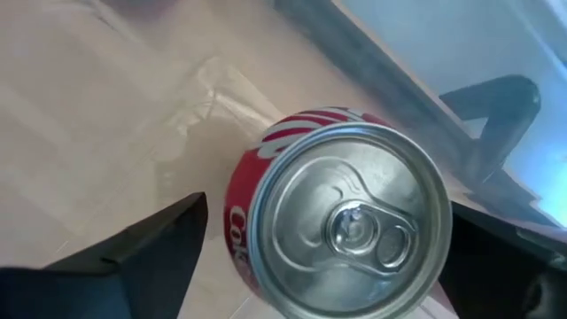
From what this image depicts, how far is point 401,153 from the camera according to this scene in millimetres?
74

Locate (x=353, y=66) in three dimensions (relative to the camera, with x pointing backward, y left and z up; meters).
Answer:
(-0.201, -0.050, 0.064)

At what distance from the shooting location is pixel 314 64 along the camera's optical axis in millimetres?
196

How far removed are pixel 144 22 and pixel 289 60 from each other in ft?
0.308

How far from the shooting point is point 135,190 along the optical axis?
181mm

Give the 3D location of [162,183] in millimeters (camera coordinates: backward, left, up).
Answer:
(-183, 76, -16)

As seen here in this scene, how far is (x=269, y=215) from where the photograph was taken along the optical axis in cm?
7.0

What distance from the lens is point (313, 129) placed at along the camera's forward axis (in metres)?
0.073

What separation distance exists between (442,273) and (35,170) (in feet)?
0.707

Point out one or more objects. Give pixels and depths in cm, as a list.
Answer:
- red soda can (349,222): 7.1 cm

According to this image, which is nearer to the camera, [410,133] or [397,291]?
[397,291]

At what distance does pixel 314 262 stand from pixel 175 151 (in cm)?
13.9

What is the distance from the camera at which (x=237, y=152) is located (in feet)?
0.624

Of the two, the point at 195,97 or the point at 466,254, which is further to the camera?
the point at 195,97

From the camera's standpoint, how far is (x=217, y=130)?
0.616 ft

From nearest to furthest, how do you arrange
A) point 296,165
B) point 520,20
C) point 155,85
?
point 296,165
point 155,85
point 520,20

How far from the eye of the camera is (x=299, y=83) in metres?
0.195

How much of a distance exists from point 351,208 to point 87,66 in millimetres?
184
